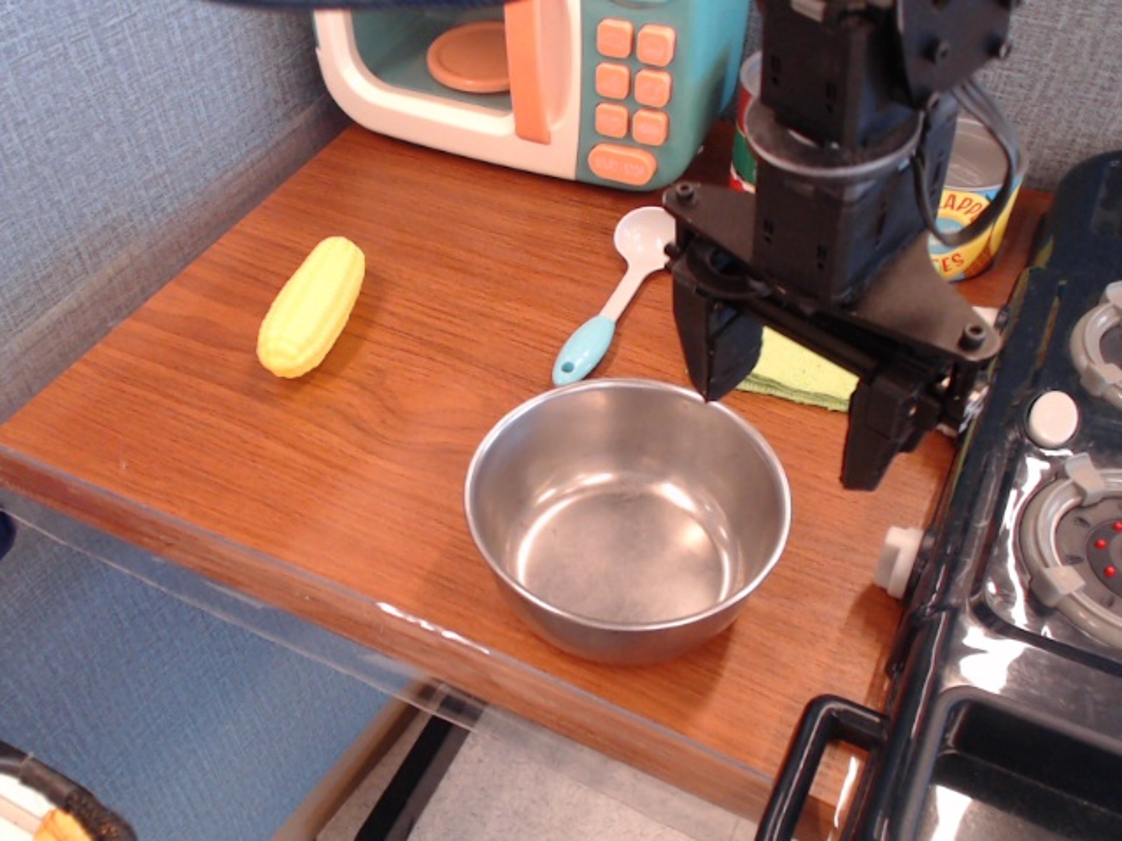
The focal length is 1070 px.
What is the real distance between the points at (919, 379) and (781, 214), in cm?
5.5
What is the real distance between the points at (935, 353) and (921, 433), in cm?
4.4
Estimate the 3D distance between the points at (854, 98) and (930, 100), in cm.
1.7
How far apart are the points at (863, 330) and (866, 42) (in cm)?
9.1
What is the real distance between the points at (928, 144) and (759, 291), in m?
0.062
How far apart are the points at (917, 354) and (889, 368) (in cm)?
0.8
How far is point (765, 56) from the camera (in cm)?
23.7
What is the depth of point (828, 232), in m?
0.255
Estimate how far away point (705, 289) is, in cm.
30.4
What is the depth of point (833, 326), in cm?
28.9
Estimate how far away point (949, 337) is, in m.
0.258
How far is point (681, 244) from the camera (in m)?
0.316
